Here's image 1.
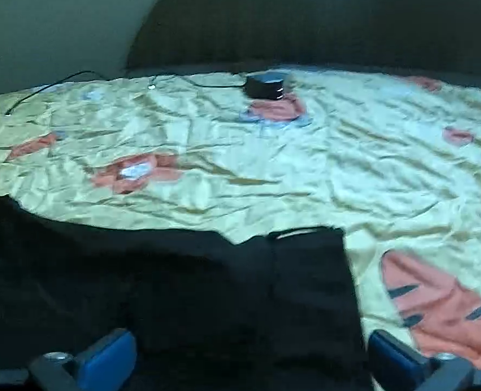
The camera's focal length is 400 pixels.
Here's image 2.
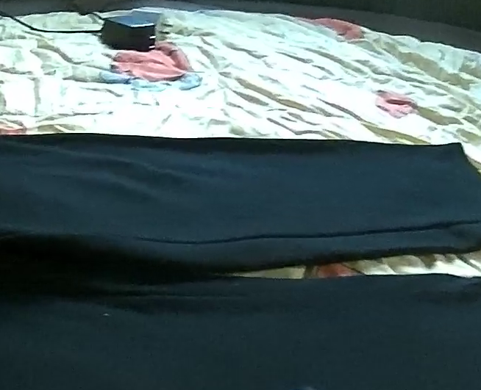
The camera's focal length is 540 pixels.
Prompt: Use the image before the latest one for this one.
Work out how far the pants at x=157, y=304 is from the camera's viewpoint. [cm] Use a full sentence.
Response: The depth at the pants at x=157, y=304 is 19.2 cm.

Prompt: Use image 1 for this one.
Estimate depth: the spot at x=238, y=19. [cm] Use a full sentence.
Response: The depth at the spot at x=238, y=19 is 112.1 cm.

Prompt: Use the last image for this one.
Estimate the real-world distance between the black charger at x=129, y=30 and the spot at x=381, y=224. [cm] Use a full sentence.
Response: The distance of the black charger at x=129, y=30 from the spot at x=381, y=224 is about 43.6 cm.

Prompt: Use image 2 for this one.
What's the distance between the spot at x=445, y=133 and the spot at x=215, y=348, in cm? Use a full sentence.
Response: The straight-line distance between the spot at x=445, y=133 and the spot at x=215, y=348 is 39.7 cm.

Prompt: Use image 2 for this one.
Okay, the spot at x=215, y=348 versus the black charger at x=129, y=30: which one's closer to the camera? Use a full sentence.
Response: From the camera's viewpoint, the closer of the spot at x=215, y=348 and the black charger at x=129, y=30 is the spot at x=215, y=348.

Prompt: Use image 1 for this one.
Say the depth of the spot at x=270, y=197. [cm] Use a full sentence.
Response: Relative to the camera, the spot at x=270, y=197 sits at a depth of 35.2 cm.

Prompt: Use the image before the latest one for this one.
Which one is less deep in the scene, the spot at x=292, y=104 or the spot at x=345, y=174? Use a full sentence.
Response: Between the spot at x=292, y=104 and the spot at x=345, y=174, the lens is nearest to the spot at x=345, y=174.

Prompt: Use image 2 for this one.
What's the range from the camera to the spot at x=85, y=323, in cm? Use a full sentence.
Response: As far as I can tell, the spot at x=85, y=323 is 23.0 cm from the camera.

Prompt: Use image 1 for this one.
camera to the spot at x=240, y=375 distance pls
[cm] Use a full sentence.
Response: As far as I can tell, the spot at x=240, y=375 is 15.7 cm from the camera.

